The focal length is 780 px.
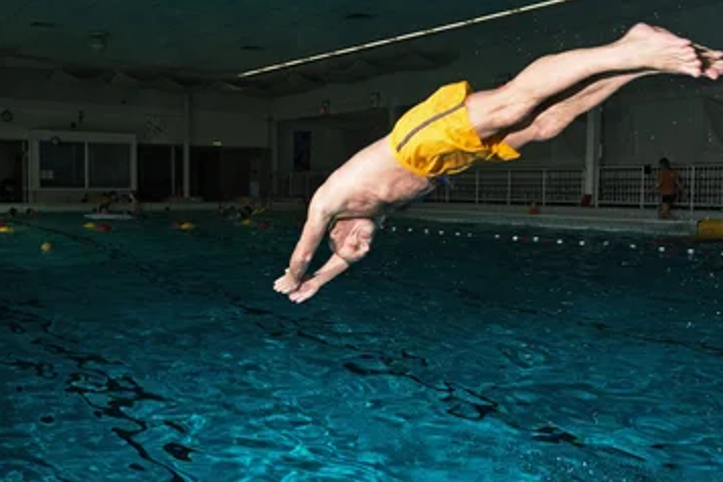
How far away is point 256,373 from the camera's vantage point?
207 inches

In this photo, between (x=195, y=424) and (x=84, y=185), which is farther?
(x=84, y=185)

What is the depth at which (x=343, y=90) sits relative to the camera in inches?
864

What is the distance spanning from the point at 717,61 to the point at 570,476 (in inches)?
108

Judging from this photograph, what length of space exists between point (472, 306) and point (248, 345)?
2.72 metres

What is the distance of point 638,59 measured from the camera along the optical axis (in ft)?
4.10

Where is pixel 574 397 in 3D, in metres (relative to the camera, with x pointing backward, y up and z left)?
(-4.82, -0.95, -1.28)

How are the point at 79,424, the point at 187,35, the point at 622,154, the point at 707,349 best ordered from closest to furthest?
the point at 79,424 → the point at 707,349 → the point at 187,35 → the point at 622,154

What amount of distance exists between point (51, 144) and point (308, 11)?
1061cm

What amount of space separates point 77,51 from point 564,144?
1238 cm

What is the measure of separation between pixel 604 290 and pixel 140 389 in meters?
5.75

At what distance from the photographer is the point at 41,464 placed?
3.56m

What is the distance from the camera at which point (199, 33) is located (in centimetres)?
1581

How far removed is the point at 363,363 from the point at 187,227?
11325mm

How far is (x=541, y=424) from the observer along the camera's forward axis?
4.32 metres

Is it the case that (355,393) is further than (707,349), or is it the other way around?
(707,349)

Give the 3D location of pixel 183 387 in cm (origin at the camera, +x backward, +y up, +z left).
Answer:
(-485, -92, 112)

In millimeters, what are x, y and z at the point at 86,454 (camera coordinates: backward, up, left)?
(-3711, -1031, 1330)

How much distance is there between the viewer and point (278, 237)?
14.9 metres

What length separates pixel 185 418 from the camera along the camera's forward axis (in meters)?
4.28

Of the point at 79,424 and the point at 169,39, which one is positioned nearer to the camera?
the point at 79,424

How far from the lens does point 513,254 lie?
12397mm

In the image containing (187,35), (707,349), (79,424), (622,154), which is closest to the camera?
(79,424)
